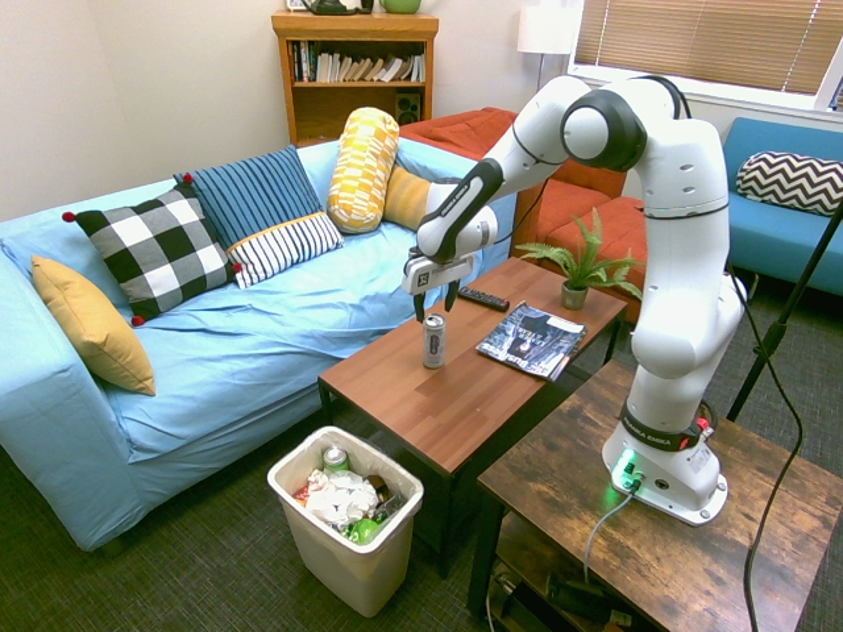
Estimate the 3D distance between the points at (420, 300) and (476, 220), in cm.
26.2
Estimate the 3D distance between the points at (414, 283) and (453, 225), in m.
0.235
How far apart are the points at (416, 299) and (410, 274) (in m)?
0.095
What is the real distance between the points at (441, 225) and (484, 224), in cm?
10.7
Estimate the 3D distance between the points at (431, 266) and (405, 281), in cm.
6.7
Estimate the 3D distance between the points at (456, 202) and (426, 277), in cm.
26.8
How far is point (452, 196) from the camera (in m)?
0.952
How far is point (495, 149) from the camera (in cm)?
89.3
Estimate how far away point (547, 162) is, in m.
0.859
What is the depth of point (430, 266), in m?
1.172
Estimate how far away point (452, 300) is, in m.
1.299
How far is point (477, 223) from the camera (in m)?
1.040
